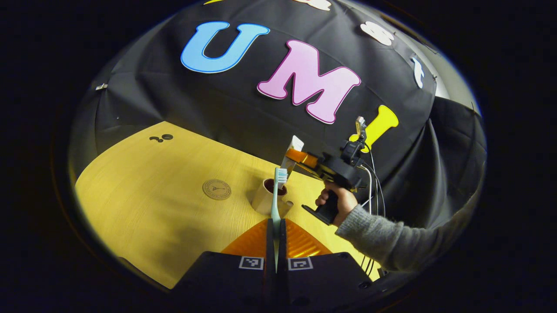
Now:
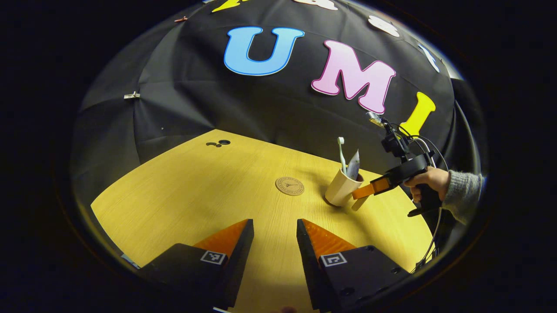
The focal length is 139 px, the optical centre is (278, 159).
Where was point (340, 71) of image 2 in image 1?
[293, 74]
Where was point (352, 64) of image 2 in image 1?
[309, 68]
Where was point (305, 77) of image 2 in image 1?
[253, 77]
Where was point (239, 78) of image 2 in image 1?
[191, 73]
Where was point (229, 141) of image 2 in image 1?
[171, 136]
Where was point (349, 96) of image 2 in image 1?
[296, 102]
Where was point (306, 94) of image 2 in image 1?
[251, 95]
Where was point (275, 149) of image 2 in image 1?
[215, 148]
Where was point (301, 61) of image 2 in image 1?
[254, 60]
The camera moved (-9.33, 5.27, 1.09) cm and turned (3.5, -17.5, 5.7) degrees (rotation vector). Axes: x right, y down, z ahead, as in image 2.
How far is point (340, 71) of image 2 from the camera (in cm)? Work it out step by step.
In image 1: (293, 74)
Lens distortion: too large to triangulate
Estimated depth: about 40.4 cm
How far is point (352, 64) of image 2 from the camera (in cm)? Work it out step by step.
In image 1: (309, 68)
Lens distortion: too large to triangulate
Estimated depth: about 37.4 cm
